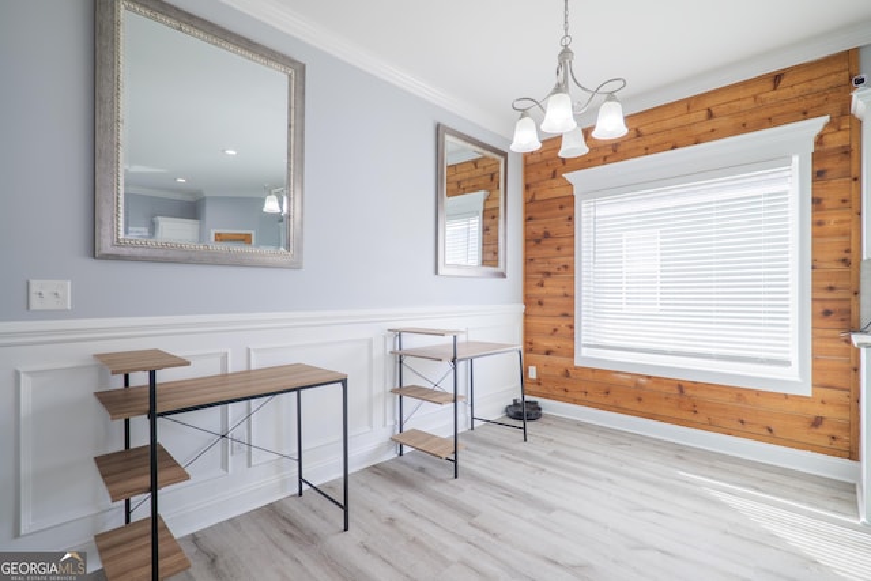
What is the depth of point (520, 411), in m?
3.756
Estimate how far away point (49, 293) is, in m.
1.617
